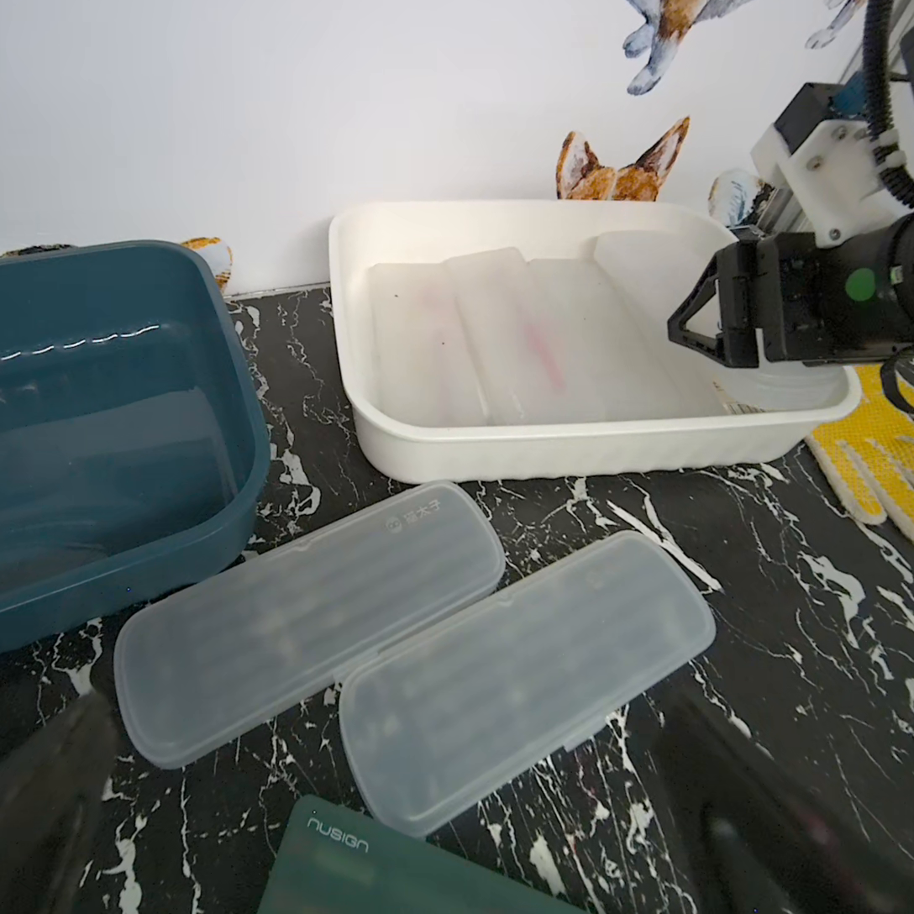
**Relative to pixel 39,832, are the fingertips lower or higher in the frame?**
Higher.

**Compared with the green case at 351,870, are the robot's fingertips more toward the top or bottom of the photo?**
Top.

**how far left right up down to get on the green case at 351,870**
Left: 17 mm, down: 175 mm.

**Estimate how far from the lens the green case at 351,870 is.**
230 mm.

